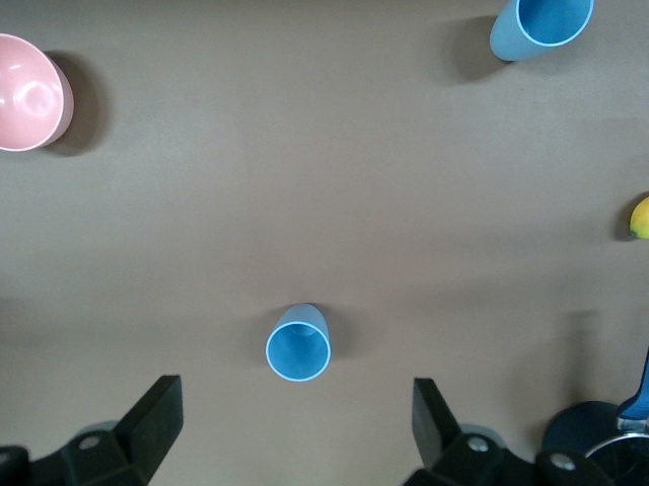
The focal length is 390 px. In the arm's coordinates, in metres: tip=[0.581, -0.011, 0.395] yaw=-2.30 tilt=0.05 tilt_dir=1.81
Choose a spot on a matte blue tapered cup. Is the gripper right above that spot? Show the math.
Matte blue tapered cup: at (517, 37)
Spot straight below the gripper: (324, 243)
Gap right in the picture ≈ 0.217 m
Gap up in the picture ≈ 0.238 m
Picture right, in the arm's axes = (cos(yaw), sin(yaw)) = (cos(-2.30), sin(-2.30)) = (-0.666, -0.746)
Picture up, in the arm's axes = (-sin(yaw), cos(yaw)) = (0.746, -0.666)
Move = gap right · picture right + gap up · picture up = 0.217 · (-0.666, -0.746) + 0.238 · (0.746, -0.666) = (0.033, -0.320) m
New position = tip + move = (0.581, -0.011) + (0.033, -0.320) = (0.614, -0.331) m
Distance to move = √(0.033² + (-0.320)²) = 0.322 m
Lined up (within 0.02 m)? 0.322 ≥ 0.02, so no
